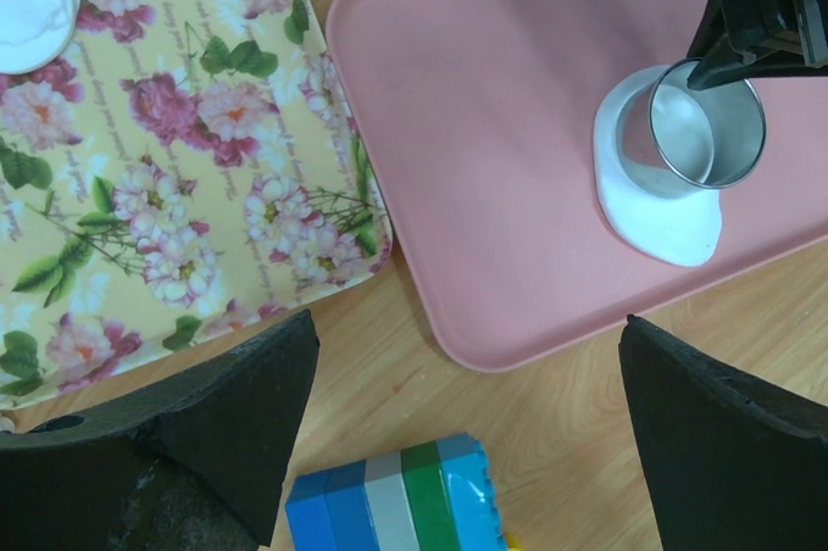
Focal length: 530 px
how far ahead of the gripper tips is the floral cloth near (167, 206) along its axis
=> about 10.9 centimetres
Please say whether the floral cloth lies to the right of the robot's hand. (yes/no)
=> no
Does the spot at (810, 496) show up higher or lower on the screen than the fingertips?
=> lower
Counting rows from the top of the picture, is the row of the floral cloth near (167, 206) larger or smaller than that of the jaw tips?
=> smaller
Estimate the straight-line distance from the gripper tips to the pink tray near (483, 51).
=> about 19.4 centimetres
